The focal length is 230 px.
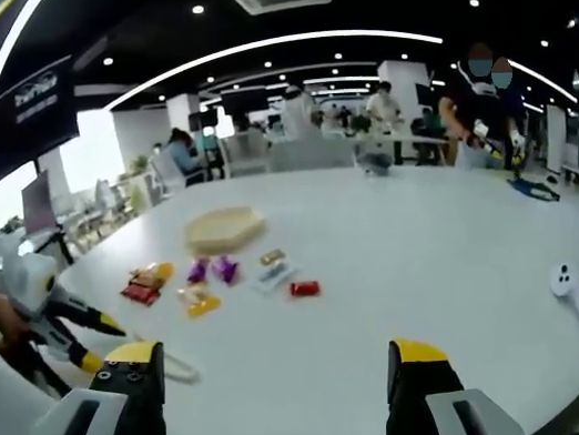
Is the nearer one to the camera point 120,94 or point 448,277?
point 448,277

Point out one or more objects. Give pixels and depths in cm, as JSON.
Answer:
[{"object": "container", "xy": [223, 226], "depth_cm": 59.1}]

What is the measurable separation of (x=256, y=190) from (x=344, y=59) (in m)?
5.587

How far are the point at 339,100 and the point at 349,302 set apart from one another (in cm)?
667.4

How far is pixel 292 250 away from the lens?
17.80 inches

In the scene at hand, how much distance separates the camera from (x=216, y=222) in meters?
0.621

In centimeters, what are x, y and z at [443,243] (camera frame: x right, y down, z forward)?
(30.5, 4.5, 39.1)

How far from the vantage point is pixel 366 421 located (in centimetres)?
14.1

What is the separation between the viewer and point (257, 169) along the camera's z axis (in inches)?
90.42

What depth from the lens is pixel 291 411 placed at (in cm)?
16.3

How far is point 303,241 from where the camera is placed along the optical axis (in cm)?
48.1

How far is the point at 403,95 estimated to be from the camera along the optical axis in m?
4.567

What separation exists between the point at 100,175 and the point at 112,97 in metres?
1.911

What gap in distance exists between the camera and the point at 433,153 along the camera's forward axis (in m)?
3.449

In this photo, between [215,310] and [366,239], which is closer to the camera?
[215,310]

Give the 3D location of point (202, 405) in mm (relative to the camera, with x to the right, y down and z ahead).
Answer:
(-86, 189, 169)

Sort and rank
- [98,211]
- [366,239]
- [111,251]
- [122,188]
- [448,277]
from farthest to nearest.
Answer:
1. [122,188]
2. [98,211]
3. [111,251]
4. [366,239]
5. [448,277]

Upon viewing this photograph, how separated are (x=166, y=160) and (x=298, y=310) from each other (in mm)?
2569
